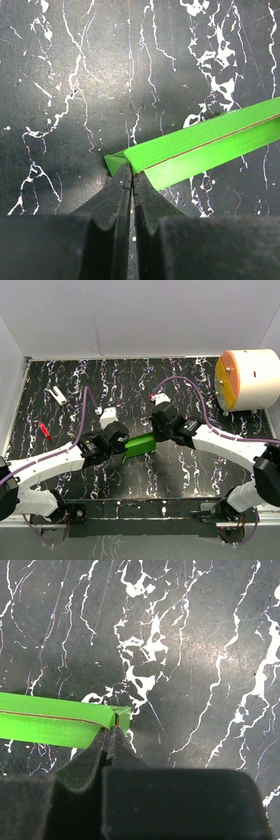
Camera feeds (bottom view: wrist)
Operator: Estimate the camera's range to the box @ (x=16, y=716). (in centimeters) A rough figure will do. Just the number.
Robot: 16
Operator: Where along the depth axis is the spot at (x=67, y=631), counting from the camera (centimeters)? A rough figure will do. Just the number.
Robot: 23
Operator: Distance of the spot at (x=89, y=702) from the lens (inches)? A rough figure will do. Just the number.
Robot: 9
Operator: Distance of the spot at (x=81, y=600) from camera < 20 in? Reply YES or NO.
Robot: YES
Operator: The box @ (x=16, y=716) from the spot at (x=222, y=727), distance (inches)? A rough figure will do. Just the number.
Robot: 7
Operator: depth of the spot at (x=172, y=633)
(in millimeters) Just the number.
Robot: 223
